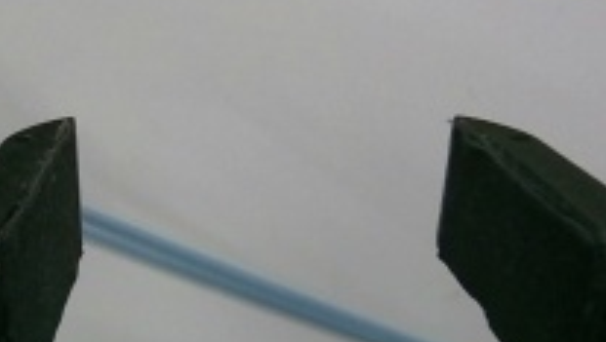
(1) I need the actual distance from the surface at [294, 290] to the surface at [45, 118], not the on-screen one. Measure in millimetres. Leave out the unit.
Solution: 141
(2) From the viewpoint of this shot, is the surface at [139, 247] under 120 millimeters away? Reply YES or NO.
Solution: NO
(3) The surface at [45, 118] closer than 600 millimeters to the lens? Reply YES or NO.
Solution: YES
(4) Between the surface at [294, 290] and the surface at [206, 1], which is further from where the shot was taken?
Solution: surface at [206, 1]
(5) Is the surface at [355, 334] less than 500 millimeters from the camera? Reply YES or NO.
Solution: YES
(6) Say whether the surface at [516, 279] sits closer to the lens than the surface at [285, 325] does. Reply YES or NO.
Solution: YES
